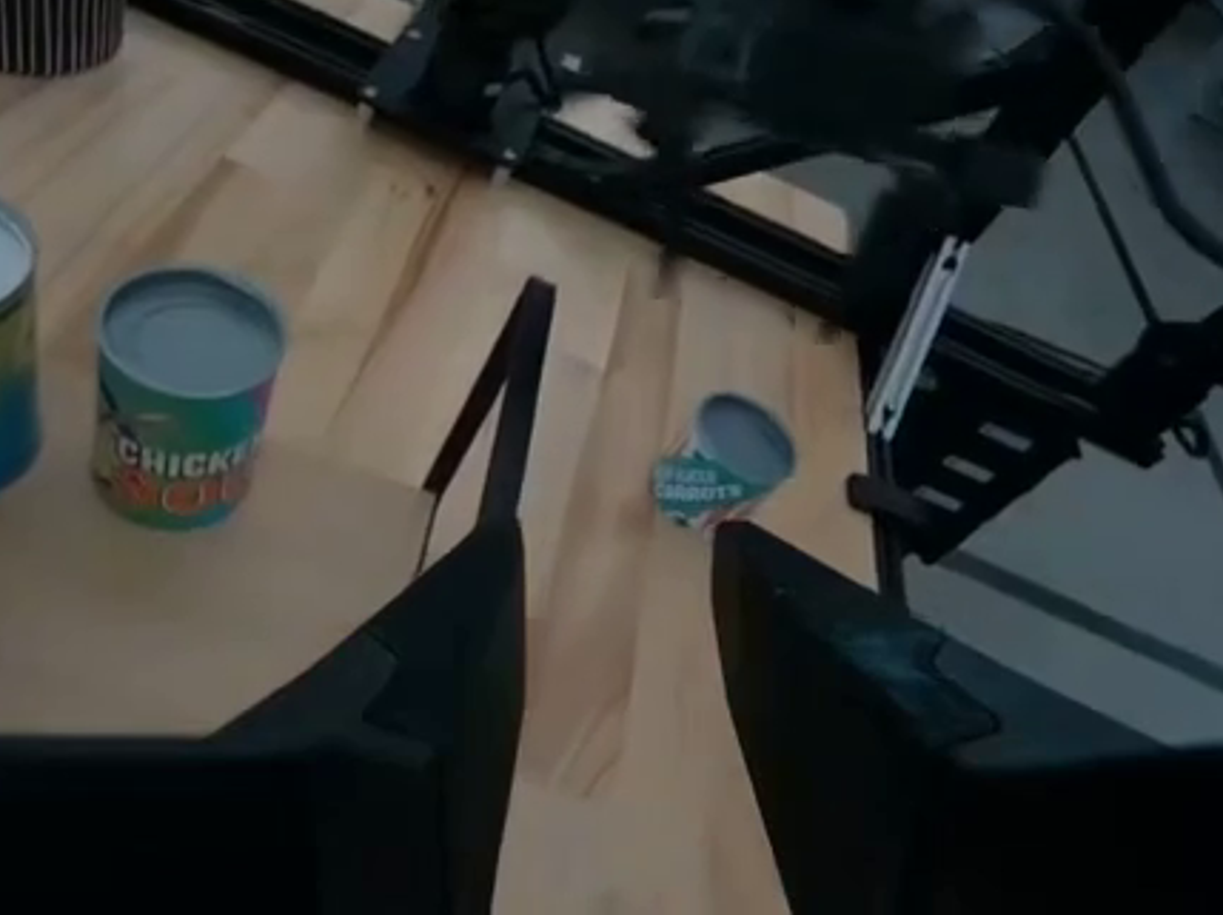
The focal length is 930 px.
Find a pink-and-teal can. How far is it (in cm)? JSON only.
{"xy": [186, 394], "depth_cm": 30.2}
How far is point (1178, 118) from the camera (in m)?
4.481
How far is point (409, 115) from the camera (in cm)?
67.1
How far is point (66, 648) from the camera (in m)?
0.320
